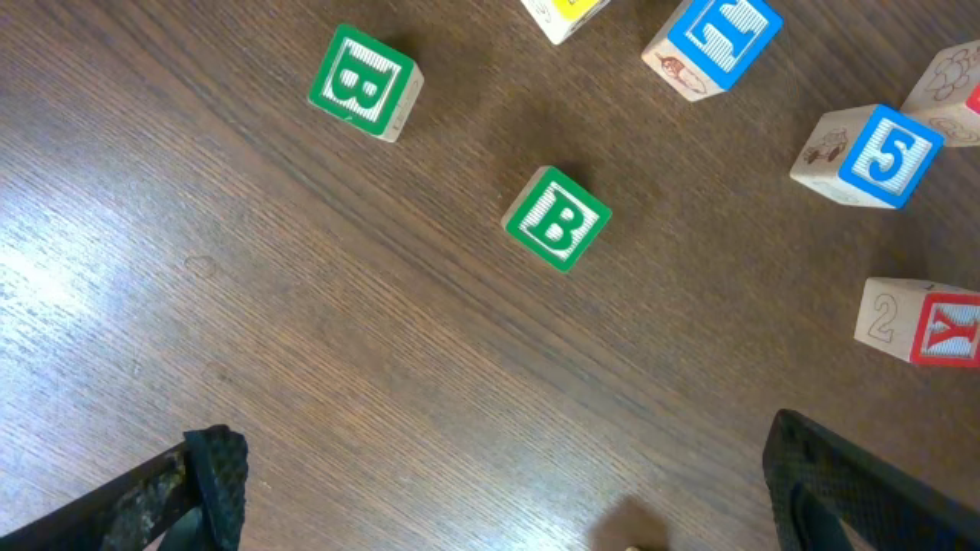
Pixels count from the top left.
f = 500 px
Am I to the right of the pale block at (921, 314), meaning I should slide left?
nope
Would moving the gripper 5.8 inches in its pointing direction leave it still before the pale block at (921, 314)?
nope
